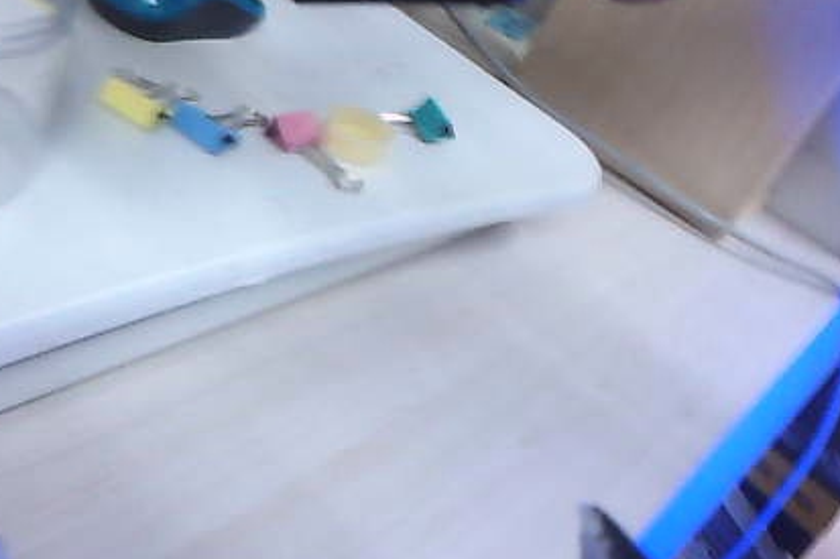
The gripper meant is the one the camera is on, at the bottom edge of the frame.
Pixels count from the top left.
Q: Where does the clips at (131, 104) sit laterally compared with the fingertips? Use a full sentence.
A: The left/right gap between the gripper fingers and the clips at (131, 104) measures 0.093 m left.
Q: How far away does the clips at (131, 104) sit from the point where this was shot? Use a full sentence.
A: From the viewpoint of this photo, the clips at (131, 104) are 0.374 m away.
